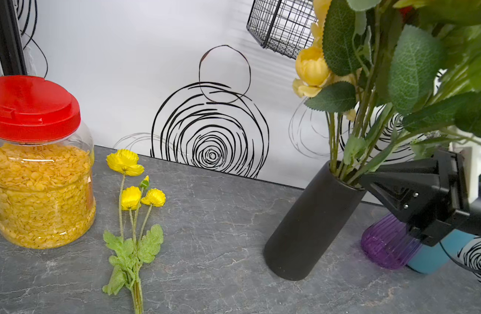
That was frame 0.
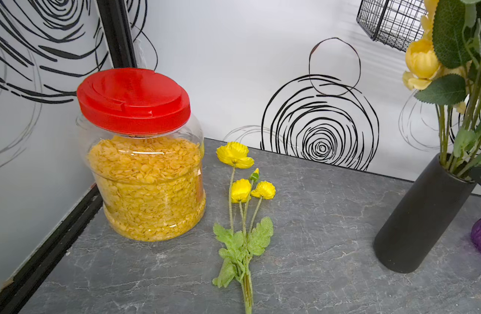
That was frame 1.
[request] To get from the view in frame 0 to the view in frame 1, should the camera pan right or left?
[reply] Left
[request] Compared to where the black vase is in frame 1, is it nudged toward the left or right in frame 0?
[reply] Left
